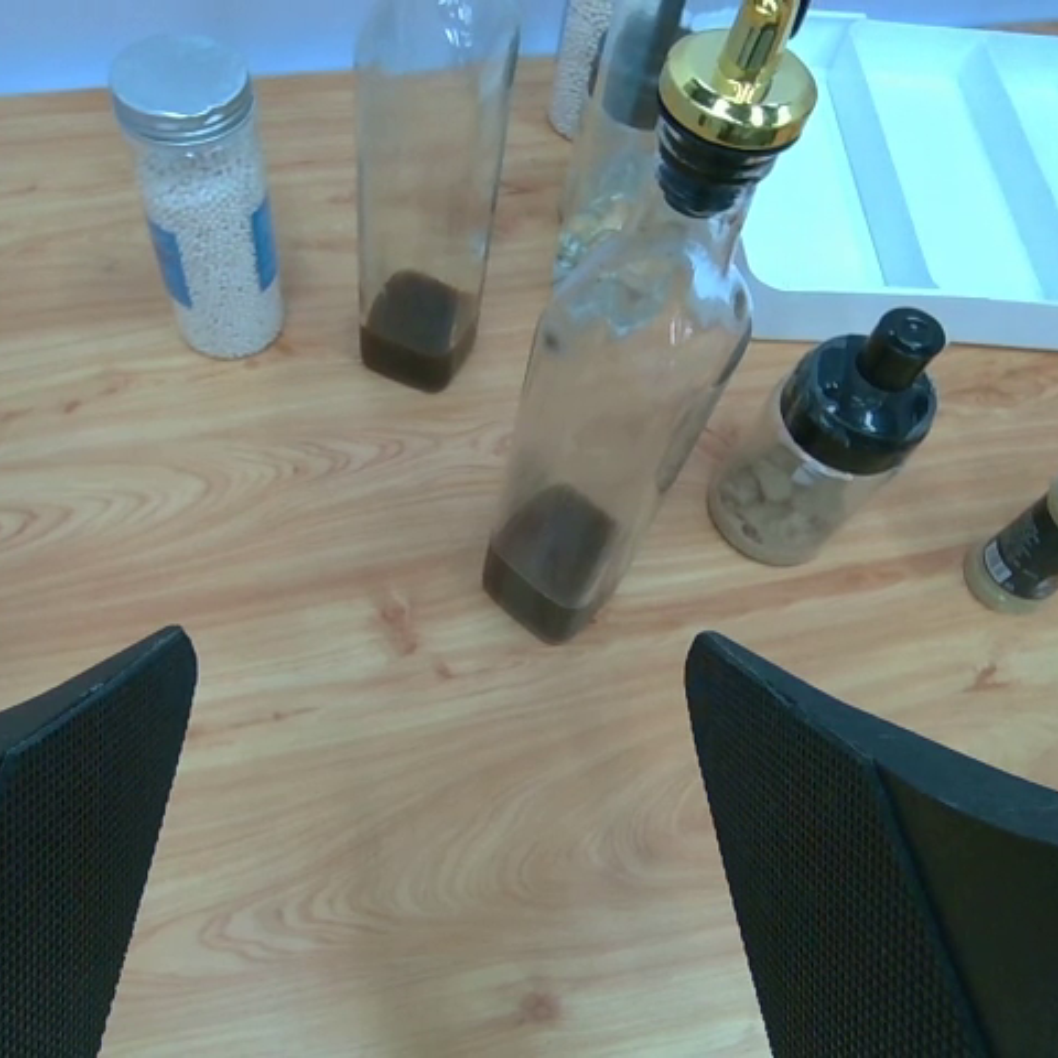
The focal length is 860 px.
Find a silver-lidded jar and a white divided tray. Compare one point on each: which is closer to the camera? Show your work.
Silver-lidded jar: pixel (181, 89), depth ~ 35.2 cm
White divided tray: pixel (955, 186), depth ~ 57.4 cm
Compare the depths: 35.2 < 57.4
Answer: silver-lidded jar
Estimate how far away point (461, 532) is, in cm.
43.0
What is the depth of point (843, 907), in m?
0.091
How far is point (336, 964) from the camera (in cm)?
33.4
